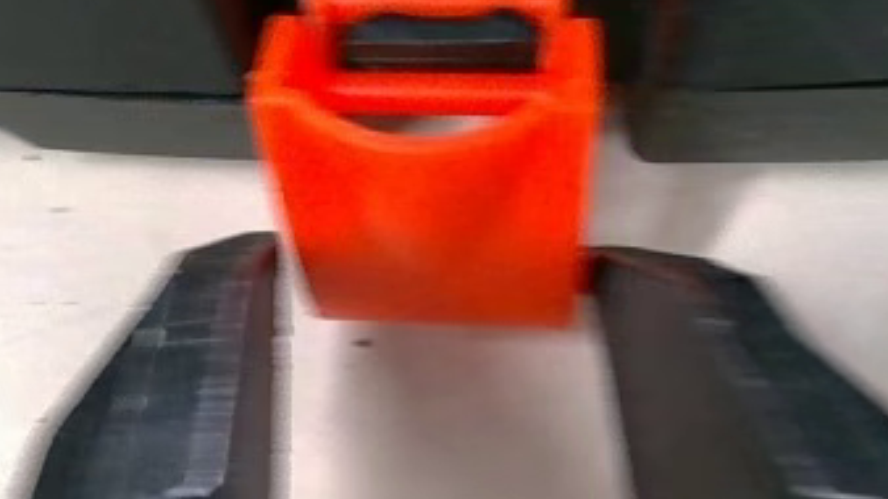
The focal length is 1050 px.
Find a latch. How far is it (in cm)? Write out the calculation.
Position in the image: (434, 182)
Opposite edges: (258, 148), (597, 148)
Apparent size = 597 - 258 = 339 px
Actual size ~ 2.9 cm
Distance from the camera = focal length * actual size / apparent size = 1050 * 2.9 / 339 = 9.0 cm
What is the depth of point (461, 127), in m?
0.09
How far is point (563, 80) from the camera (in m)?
0.08
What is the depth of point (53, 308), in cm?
13.2
